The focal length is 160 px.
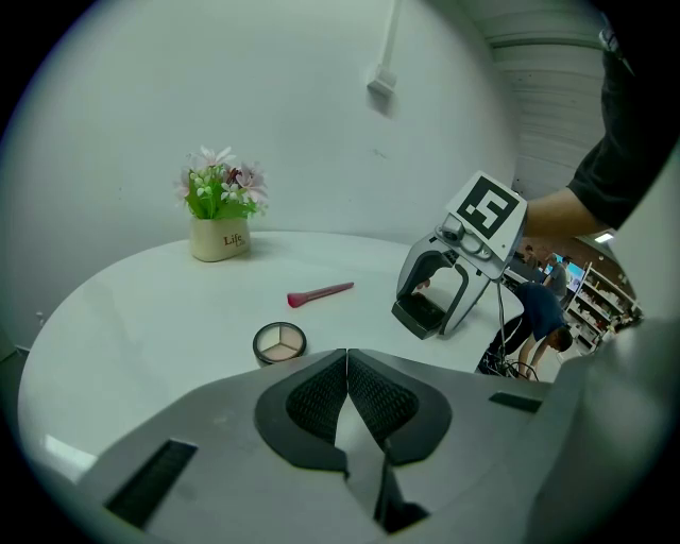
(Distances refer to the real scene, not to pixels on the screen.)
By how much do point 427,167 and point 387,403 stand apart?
32.95 inches

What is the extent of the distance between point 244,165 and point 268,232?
258 mm

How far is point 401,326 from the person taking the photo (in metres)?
0.202

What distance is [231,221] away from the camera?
25.1 centimetres

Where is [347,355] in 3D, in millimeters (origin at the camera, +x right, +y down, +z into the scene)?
(4, 57, 101)

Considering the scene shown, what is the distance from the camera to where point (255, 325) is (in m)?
0.161

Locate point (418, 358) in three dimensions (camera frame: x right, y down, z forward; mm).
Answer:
(87, 99, 159)

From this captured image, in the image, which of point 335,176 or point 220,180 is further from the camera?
point 335,176

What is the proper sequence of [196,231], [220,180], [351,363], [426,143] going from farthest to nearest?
1. [426,143]
2. [196,231]
3. [220,180]
4. [351,363]

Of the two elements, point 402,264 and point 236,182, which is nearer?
point 236,182

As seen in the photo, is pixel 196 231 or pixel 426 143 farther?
pixel 426 143

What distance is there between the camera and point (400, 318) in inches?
8.23

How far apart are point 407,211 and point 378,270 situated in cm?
46.7

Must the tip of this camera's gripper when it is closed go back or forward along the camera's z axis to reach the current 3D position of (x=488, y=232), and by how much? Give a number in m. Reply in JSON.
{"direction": "forward", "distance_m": 0.019}

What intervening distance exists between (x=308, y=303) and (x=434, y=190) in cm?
81.5

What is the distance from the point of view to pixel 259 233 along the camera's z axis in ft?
1.429

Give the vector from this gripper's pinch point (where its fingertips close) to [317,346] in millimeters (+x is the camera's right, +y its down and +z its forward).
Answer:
(-33, 24, 45)

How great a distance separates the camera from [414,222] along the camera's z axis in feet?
2.371

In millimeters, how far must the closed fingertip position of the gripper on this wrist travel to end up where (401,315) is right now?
123

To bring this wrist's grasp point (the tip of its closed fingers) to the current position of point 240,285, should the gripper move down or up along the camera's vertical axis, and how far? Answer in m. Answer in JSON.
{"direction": "up", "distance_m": 0.033}

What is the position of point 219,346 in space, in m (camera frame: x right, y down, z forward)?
(-0.119, 0.073, 0.125)

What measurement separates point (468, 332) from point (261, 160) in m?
0.604

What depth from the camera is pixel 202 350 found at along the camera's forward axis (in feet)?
0.381

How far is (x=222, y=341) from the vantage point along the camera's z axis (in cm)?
13.2

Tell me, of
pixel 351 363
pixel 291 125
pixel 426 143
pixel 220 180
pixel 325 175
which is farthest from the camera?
pixel 426 143

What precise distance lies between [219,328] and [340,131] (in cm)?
57.5

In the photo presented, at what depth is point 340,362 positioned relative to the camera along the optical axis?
0.095m
